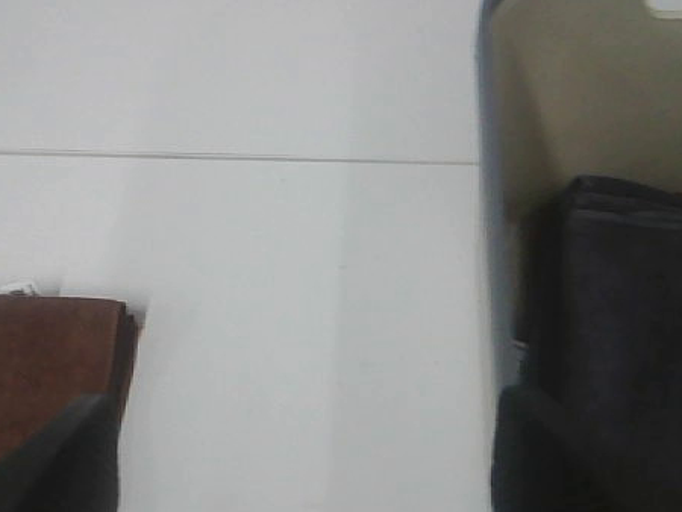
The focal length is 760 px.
the folded dark cloth @ 663,352 z-depth ... 41.3 centimeters
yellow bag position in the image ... not in the image
pixel 232,376 distance from viewpoint ... 47.0 centimeters
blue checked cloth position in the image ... not in this picture
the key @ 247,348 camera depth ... not in this picture
